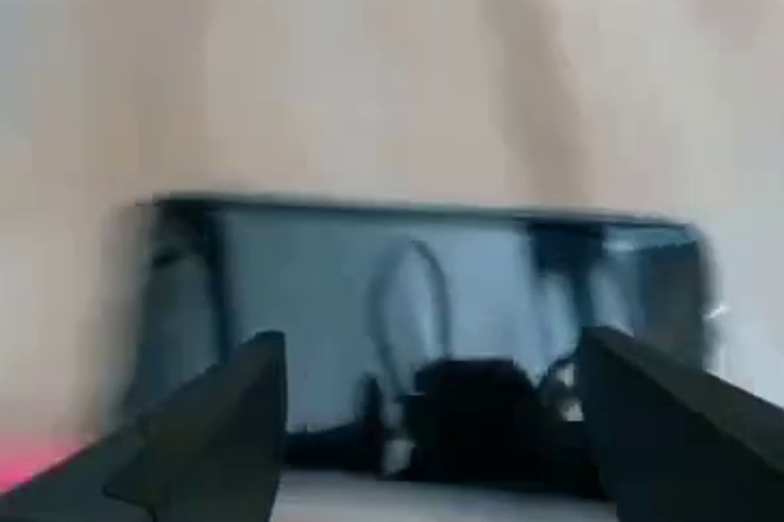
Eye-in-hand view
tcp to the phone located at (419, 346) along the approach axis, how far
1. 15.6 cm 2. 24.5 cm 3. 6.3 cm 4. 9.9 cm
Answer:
3.
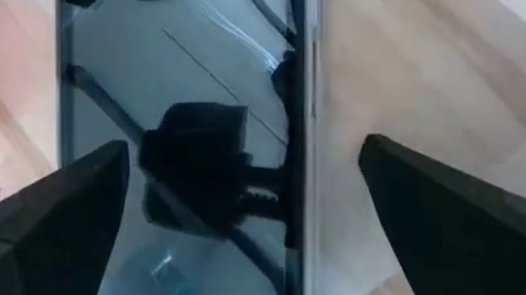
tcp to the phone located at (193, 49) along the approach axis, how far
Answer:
0.9 cm
